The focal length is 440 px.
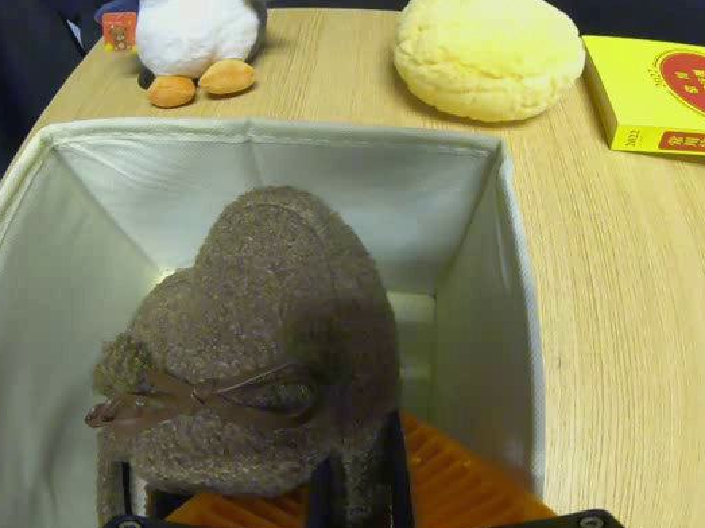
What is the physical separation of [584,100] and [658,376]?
321mm

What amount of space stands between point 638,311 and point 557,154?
0.174m

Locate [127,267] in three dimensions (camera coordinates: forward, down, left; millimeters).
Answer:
(235, 4, 131)

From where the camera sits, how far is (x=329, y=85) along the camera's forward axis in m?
0.392

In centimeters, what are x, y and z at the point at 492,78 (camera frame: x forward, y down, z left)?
(29.8, -16.1, -10.7)

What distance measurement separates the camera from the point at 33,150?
0.501ft

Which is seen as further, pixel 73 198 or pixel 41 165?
pixel 73 198

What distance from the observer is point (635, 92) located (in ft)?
1.111

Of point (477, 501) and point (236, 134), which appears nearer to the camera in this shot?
point (477, 501)

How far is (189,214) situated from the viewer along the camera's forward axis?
211 mm

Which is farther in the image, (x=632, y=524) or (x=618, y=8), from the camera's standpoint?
(x=618, y=8)

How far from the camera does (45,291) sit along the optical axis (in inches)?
6.70

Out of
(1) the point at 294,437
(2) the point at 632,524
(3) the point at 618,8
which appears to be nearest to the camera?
(1) the point at 294,437

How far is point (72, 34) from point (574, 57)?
2.564 feet

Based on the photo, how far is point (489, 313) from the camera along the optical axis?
0.527ft

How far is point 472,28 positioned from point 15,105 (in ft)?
2.489

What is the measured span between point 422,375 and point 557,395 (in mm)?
100

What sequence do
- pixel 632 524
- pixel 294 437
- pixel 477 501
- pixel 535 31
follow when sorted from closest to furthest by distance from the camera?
pixel 477 501
pixel 294 437
pixel 632 524
pixel 535 31

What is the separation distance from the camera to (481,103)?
0.321m

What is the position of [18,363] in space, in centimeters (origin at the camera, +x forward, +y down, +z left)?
(15.2, 5.3, 14.9)

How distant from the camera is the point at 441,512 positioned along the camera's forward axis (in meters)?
0.083

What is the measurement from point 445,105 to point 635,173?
198mm

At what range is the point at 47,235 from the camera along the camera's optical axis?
170 mm
